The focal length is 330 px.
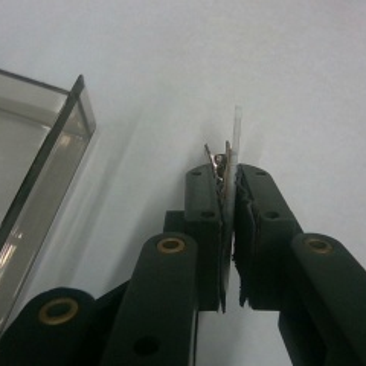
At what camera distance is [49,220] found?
0.117 m

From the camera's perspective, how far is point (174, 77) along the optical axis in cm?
14.5

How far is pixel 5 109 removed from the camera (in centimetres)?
13.3

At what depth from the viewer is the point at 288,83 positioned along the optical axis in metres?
0.148

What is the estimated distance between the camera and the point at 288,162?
0.134 m

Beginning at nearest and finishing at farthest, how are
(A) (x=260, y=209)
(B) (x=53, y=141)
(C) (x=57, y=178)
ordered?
(A) (x=260, y=209) → (B) (x=53, y=141) → (C) (x=57, y=178)

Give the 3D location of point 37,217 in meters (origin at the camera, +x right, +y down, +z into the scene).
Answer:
(-0.051, 0.012, 0.118)

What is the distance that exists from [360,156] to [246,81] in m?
0.059

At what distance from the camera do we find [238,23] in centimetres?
16.0

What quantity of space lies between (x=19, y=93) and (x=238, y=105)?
0.296 feet

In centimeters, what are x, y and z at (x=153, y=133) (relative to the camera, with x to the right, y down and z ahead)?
(-1.2, -2.0, 13.4)

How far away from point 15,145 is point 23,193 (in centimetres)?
4.5

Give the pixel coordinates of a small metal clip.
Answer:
(217, 161)

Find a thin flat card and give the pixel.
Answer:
(236, 139)

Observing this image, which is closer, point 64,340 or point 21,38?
point 64,340

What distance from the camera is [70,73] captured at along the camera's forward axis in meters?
0.142

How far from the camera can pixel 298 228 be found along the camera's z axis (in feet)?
0.248

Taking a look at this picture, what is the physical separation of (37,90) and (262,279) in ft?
0.296
